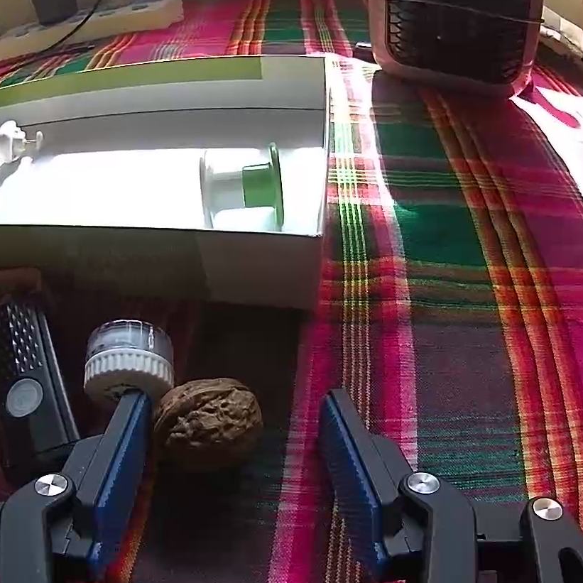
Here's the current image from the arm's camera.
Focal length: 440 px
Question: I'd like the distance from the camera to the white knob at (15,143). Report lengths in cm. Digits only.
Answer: 23.8

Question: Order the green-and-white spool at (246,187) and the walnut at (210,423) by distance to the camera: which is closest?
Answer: walnut

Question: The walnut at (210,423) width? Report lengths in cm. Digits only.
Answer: 2.9

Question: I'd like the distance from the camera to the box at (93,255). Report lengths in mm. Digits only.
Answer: 146

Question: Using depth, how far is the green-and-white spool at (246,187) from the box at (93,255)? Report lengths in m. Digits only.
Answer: 0.061

